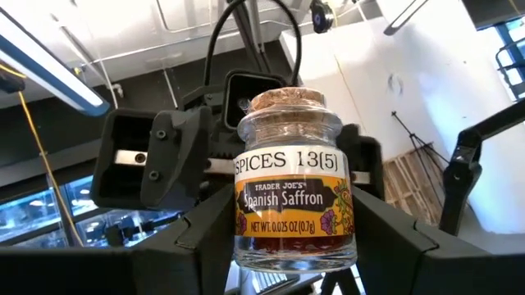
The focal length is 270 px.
Grasp planning: width of the spice jar?
40 millimetres.
How far back from the lens is the spice jar?
81 millimetres.
Measure the spice jar for me, longest side.
62 millimetres.
